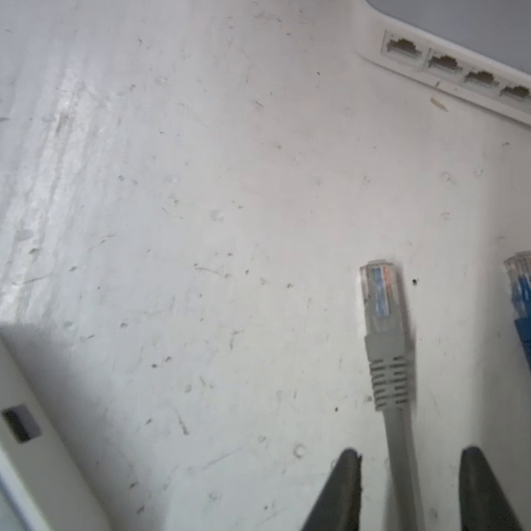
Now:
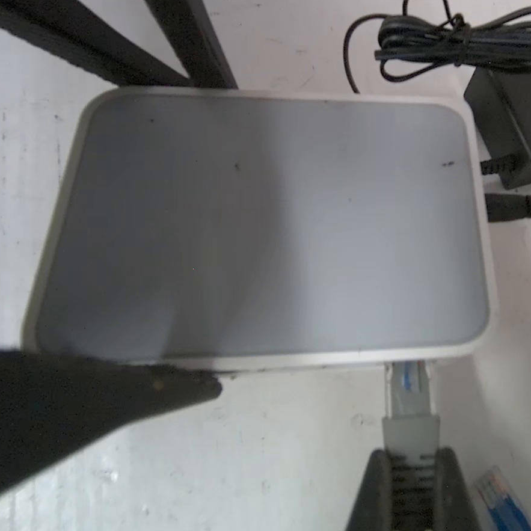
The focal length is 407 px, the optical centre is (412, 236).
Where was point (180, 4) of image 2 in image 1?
moved
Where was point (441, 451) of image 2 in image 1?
on the gripper
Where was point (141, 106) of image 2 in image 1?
out of view
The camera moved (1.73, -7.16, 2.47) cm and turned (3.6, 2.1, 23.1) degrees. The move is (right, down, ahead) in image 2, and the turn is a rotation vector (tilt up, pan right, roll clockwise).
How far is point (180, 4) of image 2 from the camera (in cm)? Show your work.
In image 1: it moved, so can't triangulate
Depth by eye ≈ 8.9 cm
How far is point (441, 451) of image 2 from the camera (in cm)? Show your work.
In image 1: it moves with the camera, so can't triangulate
Depth by eye ≈ 9.0 cm
